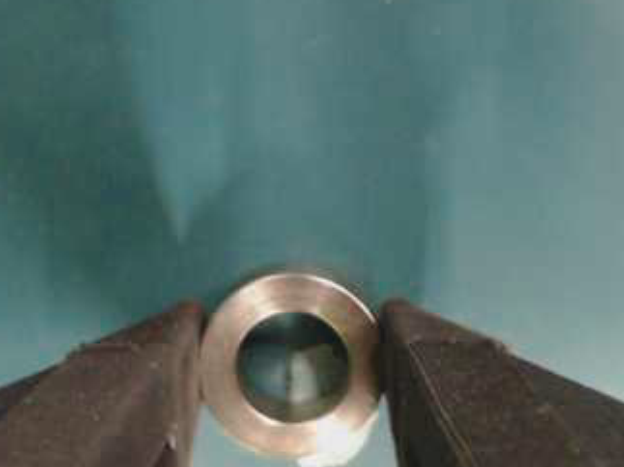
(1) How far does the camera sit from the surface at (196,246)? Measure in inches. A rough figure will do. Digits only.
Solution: 7
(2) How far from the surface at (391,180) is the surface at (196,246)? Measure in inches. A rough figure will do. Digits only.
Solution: 1
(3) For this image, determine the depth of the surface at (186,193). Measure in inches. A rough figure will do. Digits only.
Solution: 6
